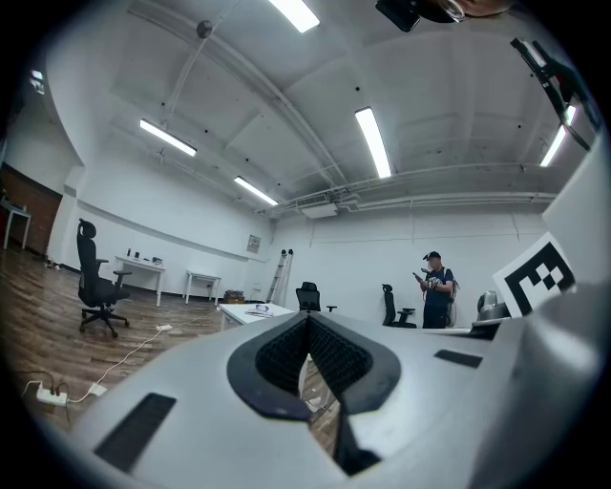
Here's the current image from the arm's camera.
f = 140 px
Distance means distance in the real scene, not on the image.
[INFO] point-to-point distance pixel column 396, row 178–pixel column 250, row 246: 4.3 metres
[INFO] proximity winner the pack at column 255, row 310 vs pixel column 351, row 148: The pack at column 255, row 310
[INFO] pixel column 396, row 178 depth estimate: 2.5 metres
